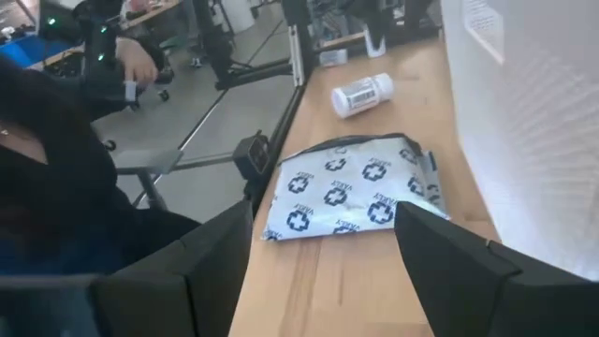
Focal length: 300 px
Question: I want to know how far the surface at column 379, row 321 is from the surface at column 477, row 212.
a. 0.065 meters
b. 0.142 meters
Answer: b. 0.142 meters

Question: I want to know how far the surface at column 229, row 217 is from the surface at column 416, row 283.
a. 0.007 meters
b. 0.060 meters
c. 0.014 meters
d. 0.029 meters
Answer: b. 0.060 meters

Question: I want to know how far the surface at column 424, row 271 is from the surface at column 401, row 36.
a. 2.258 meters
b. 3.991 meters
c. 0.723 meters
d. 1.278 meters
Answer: c. 0.723 meters

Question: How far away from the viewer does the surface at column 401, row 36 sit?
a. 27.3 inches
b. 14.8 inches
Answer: a. 27.3 inches

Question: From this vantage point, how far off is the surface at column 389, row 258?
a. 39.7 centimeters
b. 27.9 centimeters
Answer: b. 27.9 centimeters

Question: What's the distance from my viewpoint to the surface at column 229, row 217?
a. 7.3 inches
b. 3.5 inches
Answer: b. 3.5 inches

